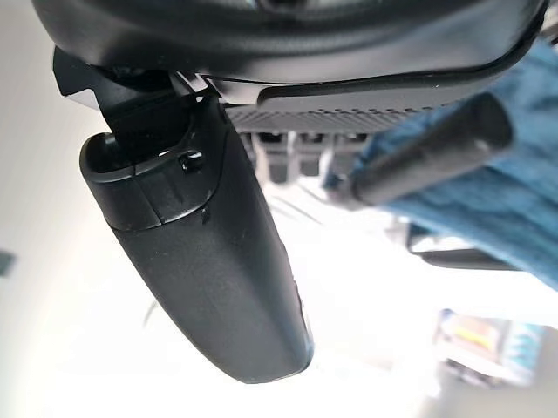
From the camera, how far is the point at <112, 207>?
Options: 6 cm | 11 cm

6 cm

The point at <261, 20> vs the point at <410, 108>, which is nearer the lens?
Options: the point at <410, 108> | the point at <261, 20>

the point at <261, 20>

How far does the camera sit from the point at <212, 247>?
Options: 7 cm | 3 cm | 5 cm

7 cm

How far is the point at <248, 193> from where the picture was taken?
Options: 13 cm | 25 cm | 7 cm | 47 cm

7 cm

How far away does the point at <487, 69> sit from the point where this was shot?
Options: 9 cm | 5 cm

5 cm

Please estimate how far the point at <261, 20> lies from the point at <410, 108>.
Options: 38 cm | 18 cm | 8 cm | 4 cm

4 cm

